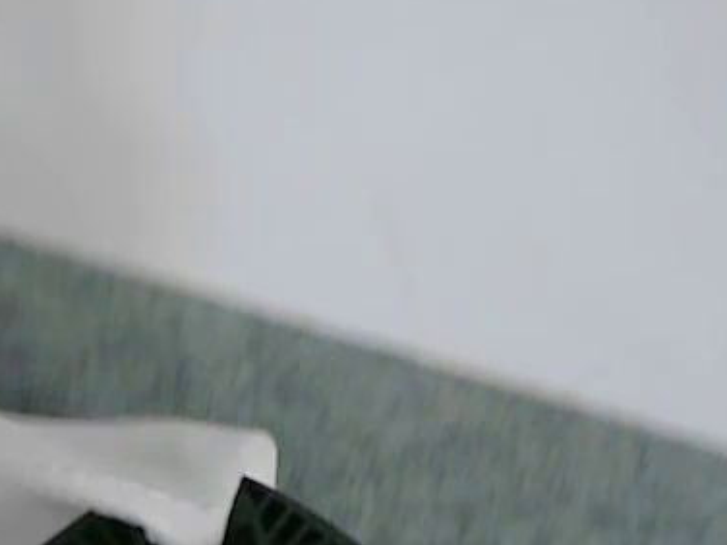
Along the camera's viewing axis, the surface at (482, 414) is 357 millimetres out.
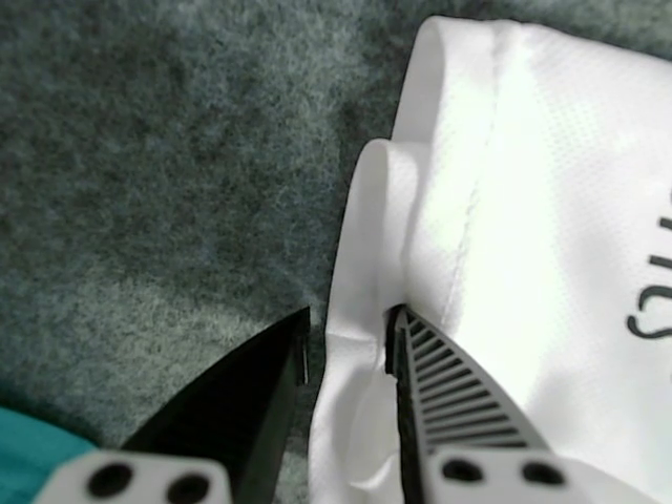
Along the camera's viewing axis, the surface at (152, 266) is 125 millimetres out.
